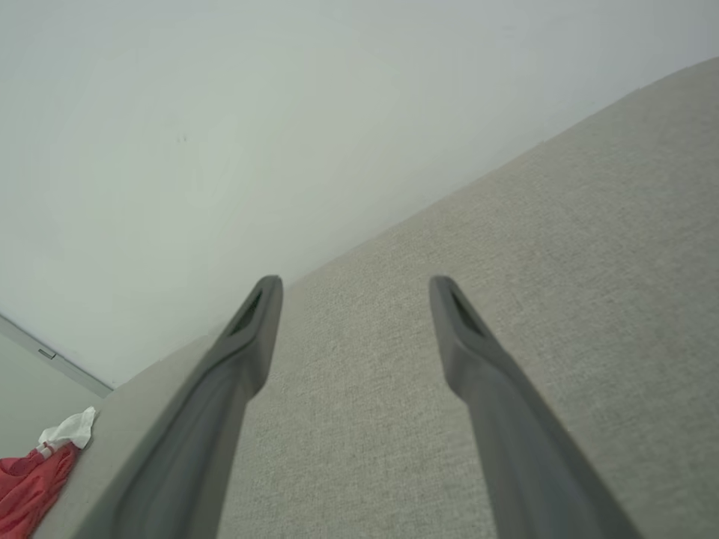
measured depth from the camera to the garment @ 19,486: 41.8 cm
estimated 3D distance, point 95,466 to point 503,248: 54.5 cm
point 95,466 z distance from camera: 44.6 cm
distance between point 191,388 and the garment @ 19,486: 57.0 cm
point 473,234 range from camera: 34.7 cm
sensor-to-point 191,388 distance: 7.2 cm
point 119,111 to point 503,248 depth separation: 26.7 cm
